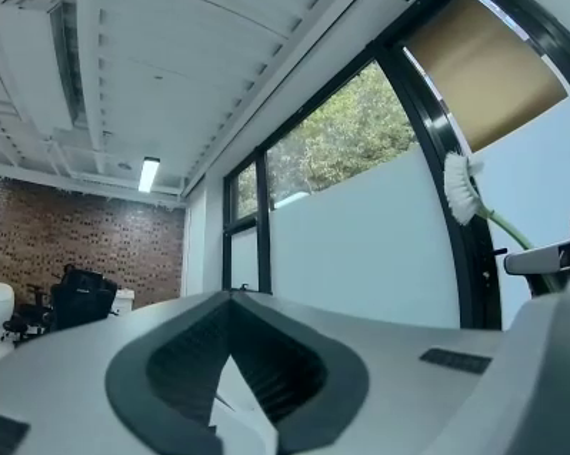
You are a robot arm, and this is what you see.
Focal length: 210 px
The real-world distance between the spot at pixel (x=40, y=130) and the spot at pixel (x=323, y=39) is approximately 3.5 metres.
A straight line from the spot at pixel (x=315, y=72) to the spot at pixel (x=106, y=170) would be 4.1 metres long.
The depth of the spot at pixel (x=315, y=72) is 1.8 metres.
